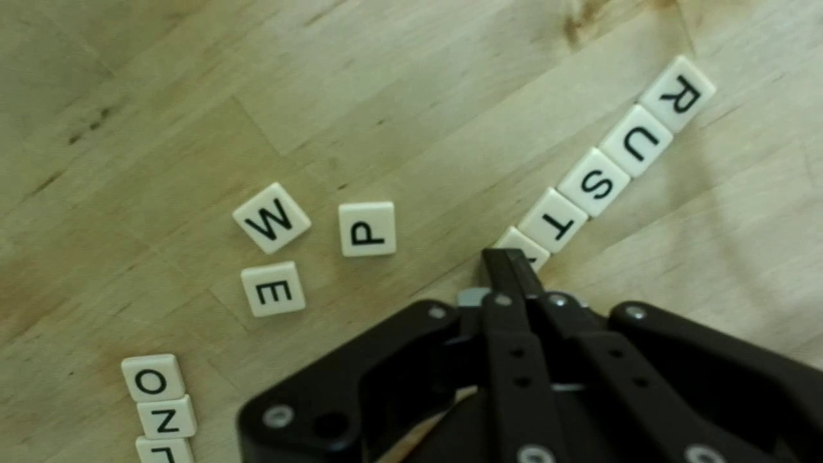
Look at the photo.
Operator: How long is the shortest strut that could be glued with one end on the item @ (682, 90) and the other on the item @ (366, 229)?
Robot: 8.7 centimetres
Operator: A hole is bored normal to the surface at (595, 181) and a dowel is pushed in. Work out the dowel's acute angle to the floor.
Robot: 88 deg
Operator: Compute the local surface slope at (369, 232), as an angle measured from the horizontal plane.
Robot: 2 deg
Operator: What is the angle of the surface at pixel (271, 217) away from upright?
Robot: 90 deg
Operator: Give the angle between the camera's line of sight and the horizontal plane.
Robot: 66 deg
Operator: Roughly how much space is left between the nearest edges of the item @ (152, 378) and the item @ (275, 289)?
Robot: 3.6 centimetres
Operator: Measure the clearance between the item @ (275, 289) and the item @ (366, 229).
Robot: 1.7 centimetres
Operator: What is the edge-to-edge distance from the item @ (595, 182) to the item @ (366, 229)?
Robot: 5.7 centimetres
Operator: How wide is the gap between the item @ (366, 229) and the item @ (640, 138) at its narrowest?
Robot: 7.2 centimetres
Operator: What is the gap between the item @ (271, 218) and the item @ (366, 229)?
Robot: 1.0 centimetres
